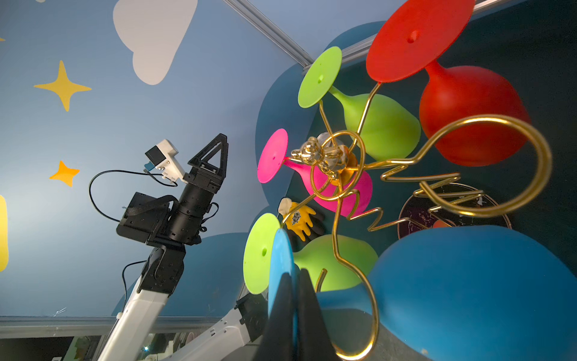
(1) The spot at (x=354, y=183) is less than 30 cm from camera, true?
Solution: yes
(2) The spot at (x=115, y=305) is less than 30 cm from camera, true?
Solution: no
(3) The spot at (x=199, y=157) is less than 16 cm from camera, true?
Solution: no
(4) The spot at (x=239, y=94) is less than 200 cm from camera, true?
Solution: yes
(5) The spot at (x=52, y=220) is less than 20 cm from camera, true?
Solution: no
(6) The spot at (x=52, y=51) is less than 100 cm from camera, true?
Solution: yes
